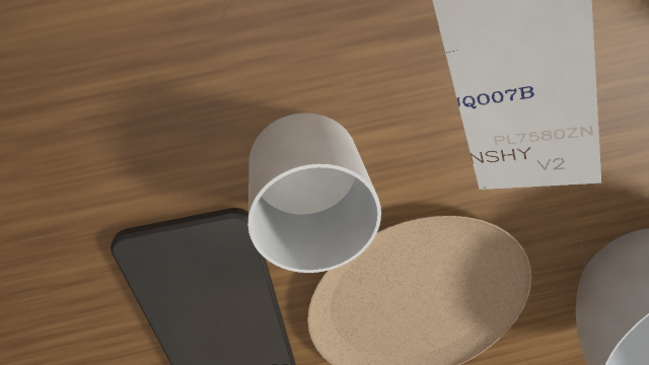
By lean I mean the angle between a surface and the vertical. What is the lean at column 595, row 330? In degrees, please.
10 deg
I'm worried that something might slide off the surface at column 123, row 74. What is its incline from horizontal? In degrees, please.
0 deg
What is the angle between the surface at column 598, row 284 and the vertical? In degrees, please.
25 deg
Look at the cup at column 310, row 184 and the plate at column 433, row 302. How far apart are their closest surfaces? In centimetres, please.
3 centimeters
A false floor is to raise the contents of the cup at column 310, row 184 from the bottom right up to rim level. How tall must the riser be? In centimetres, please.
4 centimeters
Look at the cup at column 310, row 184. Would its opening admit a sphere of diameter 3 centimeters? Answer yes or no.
yes
